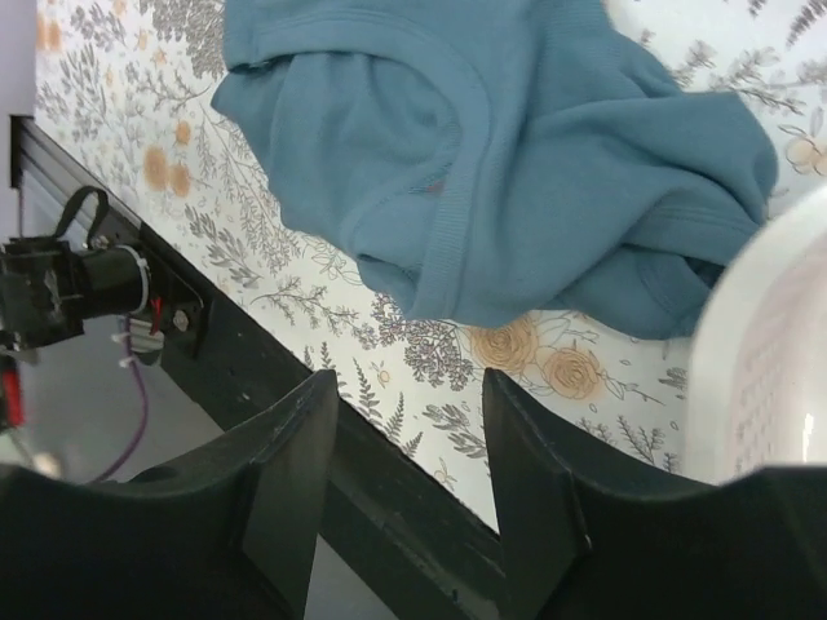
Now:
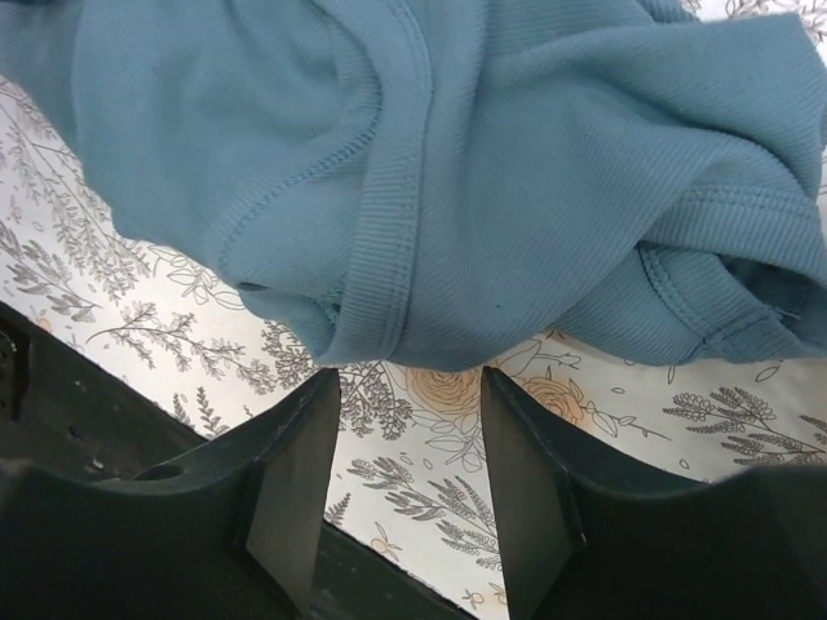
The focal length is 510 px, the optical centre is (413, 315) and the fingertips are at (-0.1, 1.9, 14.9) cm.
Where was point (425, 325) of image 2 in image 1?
[473, 290]
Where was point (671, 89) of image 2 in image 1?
[651, 141]
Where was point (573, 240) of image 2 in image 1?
[575, 239]
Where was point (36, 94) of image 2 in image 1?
[247, 131]
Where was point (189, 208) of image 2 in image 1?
[332, 208]
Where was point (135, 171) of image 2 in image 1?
[302, 182]
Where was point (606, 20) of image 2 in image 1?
[612, 93]
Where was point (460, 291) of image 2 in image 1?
[496, 268]
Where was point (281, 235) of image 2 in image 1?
[388, 226]
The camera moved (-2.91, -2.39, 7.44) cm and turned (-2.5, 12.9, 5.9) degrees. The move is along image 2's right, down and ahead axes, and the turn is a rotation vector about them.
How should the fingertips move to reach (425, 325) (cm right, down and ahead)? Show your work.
Match in image 1: (473, 290)
Lens distortion: small
Corrected for the turn = (473, 290) rotated by (2.5, -12.9, -5.9) degrees = (354, 267)
Shift in x = 354 - 425 = -71 px
Pixels from centre = 354 - 413 = -59 px
Depth = (focal length × move right - pixels from centre × move ahead) / shift = (510 × (-2.91) - (-59) × 7.44) / (-71) = (-1484.1 - (-438.96)) / (-71) = -1045.14 / (-71) = 14.7 cm
Right of the camera = (x - centre x) × depth / focal length = (425 - 413) × 14.7 / 510 = 0.3 cm
Down from the camera = (y - centre y) × depth / focal length = (325 - 315) × 14.7 / 510 = 0.3 cm
From the fingertips = (right, down, depth) - fingertips = (0.3, 0.3, 14.7) - (-0.1, 1.9, 14.9) = (0.4, -1.6, -0.2) cm
Would closing now pinch that exact spot? maybe
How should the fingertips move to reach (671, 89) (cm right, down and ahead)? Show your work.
Match in image 1: (651, 141)
Lens distortion: small
Corrected for the turn = (651, 141) rotated by (2.5, -12.9, -5.9) degrees = (507, 112)
Shift in x = 507 - 671 = -164 px
Pixels from centre = 507 - 413 = 94 px
Depth = (focal length × move right - pixels from centre × move ahead) / shift = (510 × (-2.91) - 94 × 7.44) / (-164) = (-1484.1 - 699.36) / (-164) = -2183.46 / (-164) = 13.3 cm
Right of the camera = (x - centre x) × depth / focal length = (671 - 413) × 13.3 / 510 = 6.7 cm
Down from the camera = (y - centre y) × depth / focal length = (89 - 315) × 13.3 / 510 = -5.9 cm
From the fingertips = (right, down, depth) - fingertips = (6.7, -5.9, 13.3) - (-0.1, 1.9, 14.9) = (6.8, -7.8, -1.6) cm
Would closing now pinch that exact spot? no
